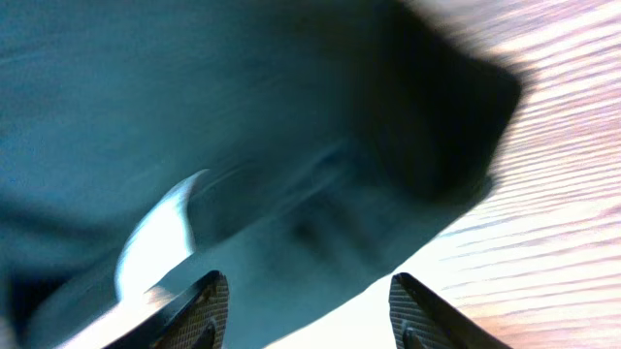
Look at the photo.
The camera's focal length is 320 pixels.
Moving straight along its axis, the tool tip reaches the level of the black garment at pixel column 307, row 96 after 6.7 cm.
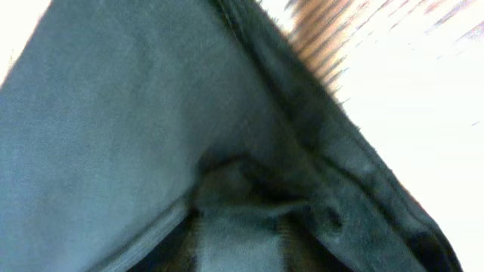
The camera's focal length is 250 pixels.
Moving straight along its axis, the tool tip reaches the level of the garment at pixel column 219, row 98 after 1.4 cm.
